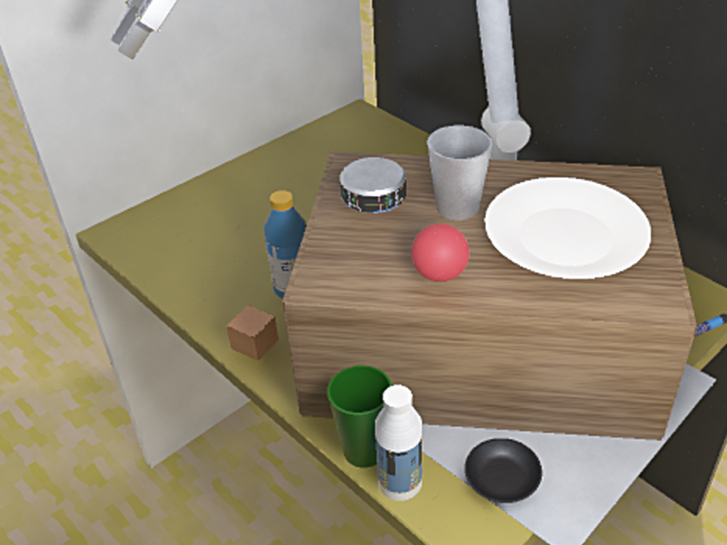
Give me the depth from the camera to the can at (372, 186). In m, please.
About 1.042 m.
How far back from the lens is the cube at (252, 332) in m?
About 1.119 m.
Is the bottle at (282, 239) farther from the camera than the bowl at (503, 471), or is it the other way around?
The bottle.
